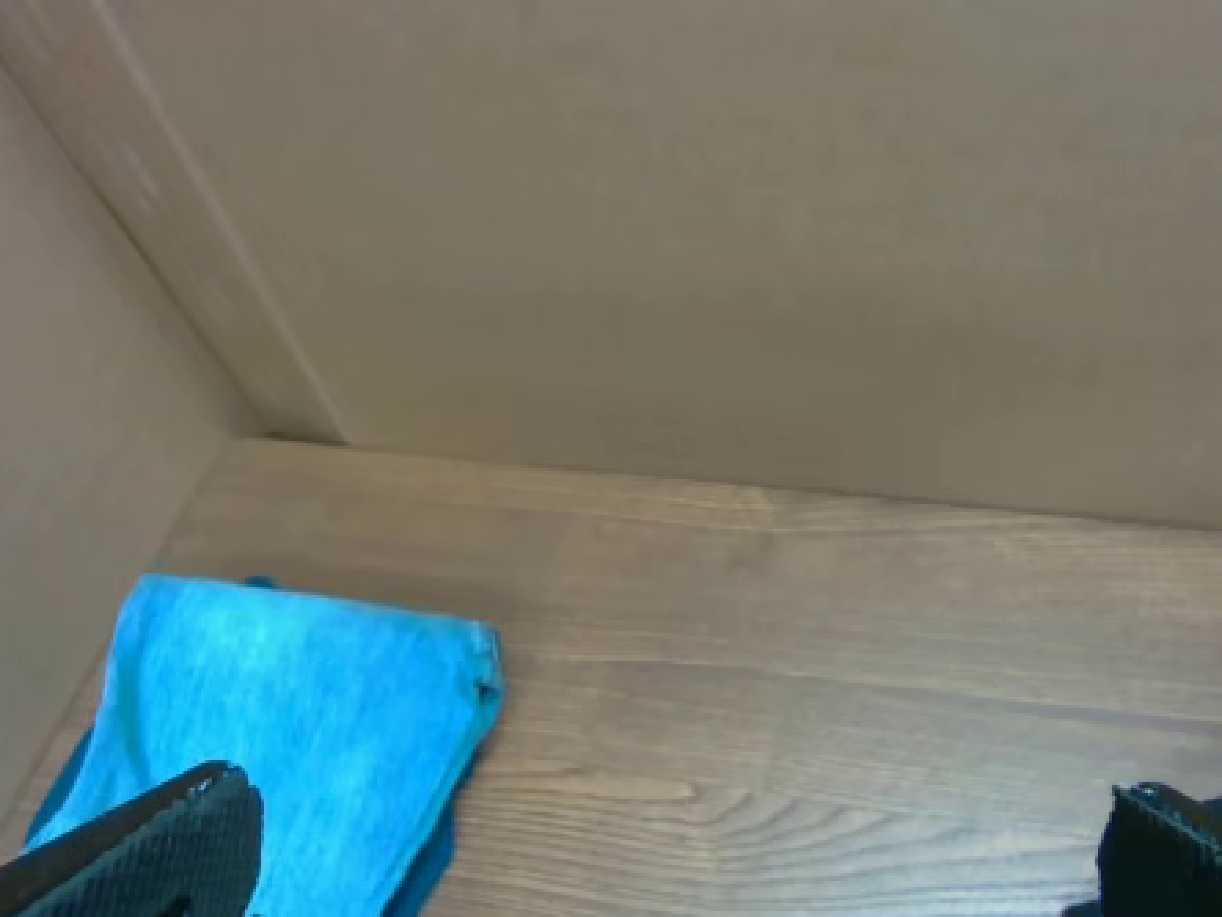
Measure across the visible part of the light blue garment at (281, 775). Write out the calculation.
Actual size ≈ 21.6 cm
Edges: (103, 703), (427, 834)
Size in the image = √((427 - 103)² + (834 - 703)²) = 349 px
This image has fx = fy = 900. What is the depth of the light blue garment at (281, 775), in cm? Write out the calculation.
Distance from the camera = focal length × actual size / size in the image = 900 × 21.6 / 349 = 55.7 cm
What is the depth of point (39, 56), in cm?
52.2
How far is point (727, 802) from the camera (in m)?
0.599
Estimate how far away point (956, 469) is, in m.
0.694
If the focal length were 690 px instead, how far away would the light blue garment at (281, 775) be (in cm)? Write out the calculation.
Distance from the camera = focal length × actual size / size in the image = 690 × 21.6 / 349 = 42.7 cm
